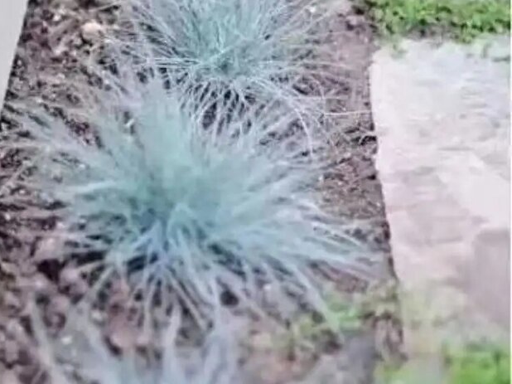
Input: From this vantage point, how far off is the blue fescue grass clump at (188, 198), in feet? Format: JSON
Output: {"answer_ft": 5.3}
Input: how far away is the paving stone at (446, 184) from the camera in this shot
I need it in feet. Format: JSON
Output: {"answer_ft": 5.5}
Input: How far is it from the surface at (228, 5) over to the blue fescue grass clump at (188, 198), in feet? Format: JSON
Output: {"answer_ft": 0.8}
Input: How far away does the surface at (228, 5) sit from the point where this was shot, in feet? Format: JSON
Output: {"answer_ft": 5.8}
